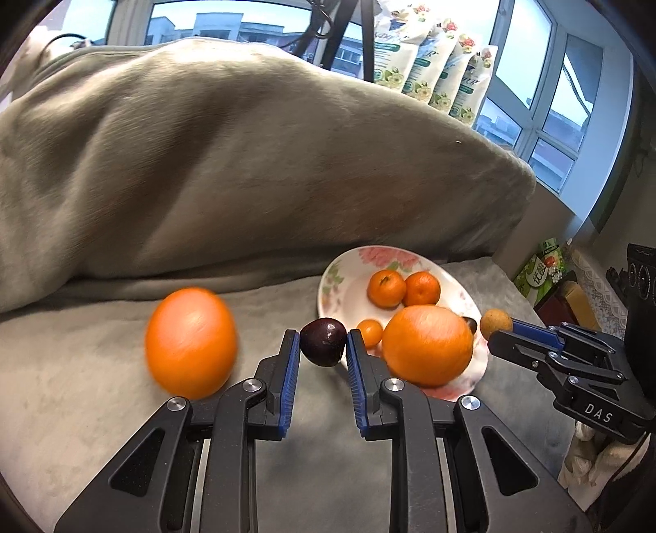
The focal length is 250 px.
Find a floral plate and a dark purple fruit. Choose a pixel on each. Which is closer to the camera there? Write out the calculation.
Floral plate: pixel (340, 283), depth ≈ 23.0 cm
Dark purple fruit: pixel (323, 341), depth ≈ 11.6 cm
Compare the depths: 11.6 < 23.0
Closer to the camera: dark purple fruit
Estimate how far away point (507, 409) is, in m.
0.18
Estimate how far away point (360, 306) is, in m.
0.23
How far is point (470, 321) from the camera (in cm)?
21.0
